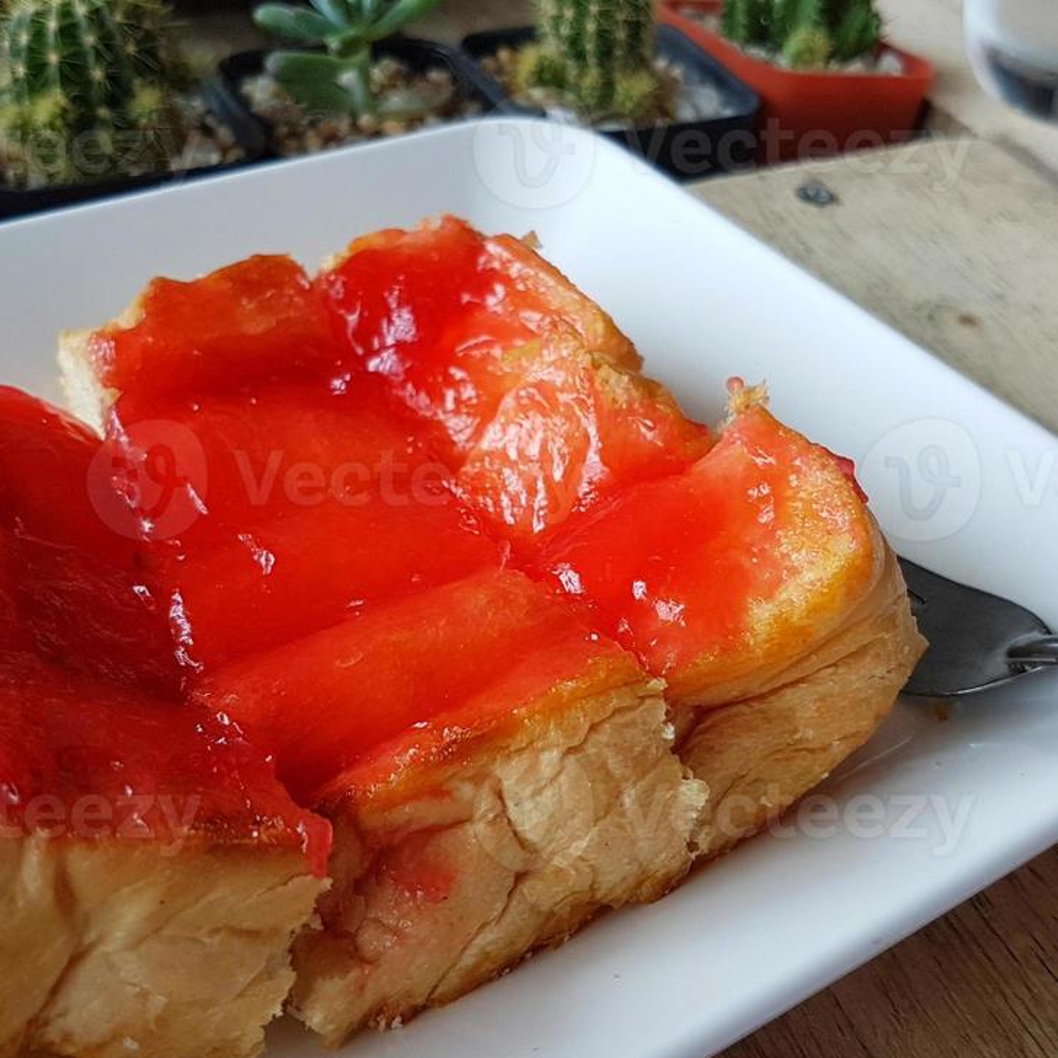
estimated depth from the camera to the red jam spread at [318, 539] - 23.4 cm
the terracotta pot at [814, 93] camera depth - 41.1 cm
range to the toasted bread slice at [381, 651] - 21.7 cm
